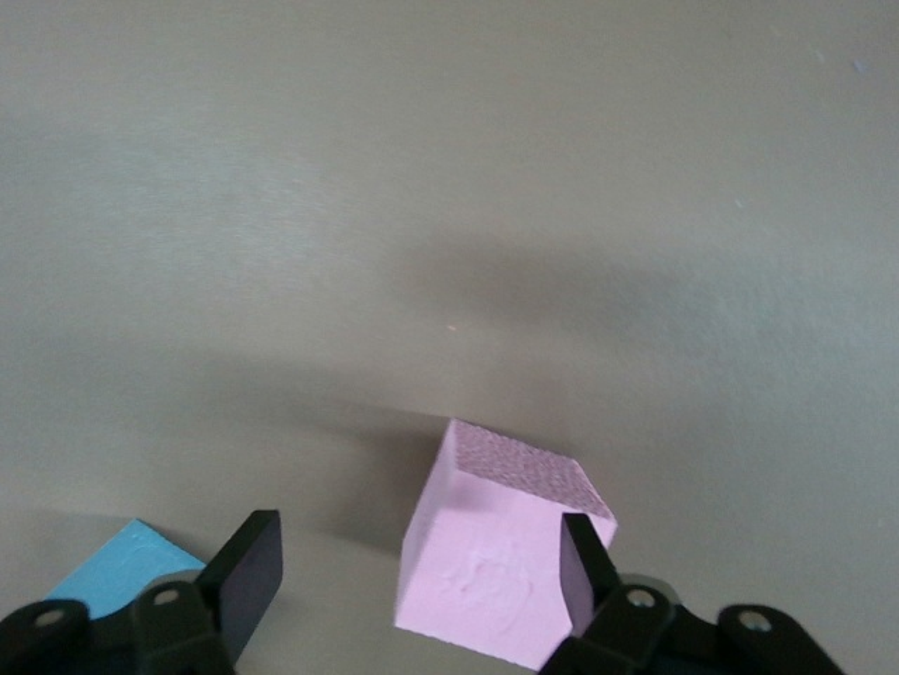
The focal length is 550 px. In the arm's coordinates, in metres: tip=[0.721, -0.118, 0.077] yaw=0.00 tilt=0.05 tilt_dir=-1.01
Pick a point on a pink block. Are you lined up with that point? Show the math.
Pink block: pixel (479, 566)
Spot straight below the gripper: (423, 497)
Offset right in the picture: about 0.020 m
Offset up in the picture: about -0.018 m
Picture right, in the arm's axes = (cos(yaw), sin(yaw)) = (cos(0.00), sin(0.00)) = (1.000, 0.000)
Picture up, in the arm's axes = (-sin(yaw), cos(yaw)) = (0.000, 1.000)
Move = offset right * picture right + offset up * picture up = 0.020 * (1.000, 0.000) + (-0.018) * (0.000, 1.000) = (0.020, -0.018) m
New position = tip + move = (0.721, -0.118) + (0.020, -0.018) = (0.741, -0.136) m
Distance to move = sqrt(0.020^2 + (-0.018)^2) = 0.027 m
Lined up (within 0.02 m)? 0.027 >= 0.02, so no
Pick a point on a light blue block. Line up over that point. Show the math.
Light blue block: pixel (138, 554)
Spot straight below the gripper: (423, 497)
Offset right in the picture: about -0.123 m
Offset up in the picture: about -0.034 m
Picture right, in the arm's axes = (cos(yaw), sin(yaw)) = (cos(0.00), sin(0.00)) = (1.000, 0.000)
Picture up, in the arm's axes = (-sin(yaw), cos(yaw)) = (0.000, 1.000)
Move = offset right * picture right + offset up * picture up = -0.123 * (1.000, 0.000) + (-0.034) * (0.000, 1.000) = (-0.123, -0.034) m
New position = tip + move = (0.721, -0.118) + (-0.123, -0.034) = (0.598, -0.152) m
Distance to move = sqrt((-0.123)^2 + (-0.034)^2) = 0.128 m
Lined up before moving (within 0.02 m)? 0.128 >= 0.02, so no
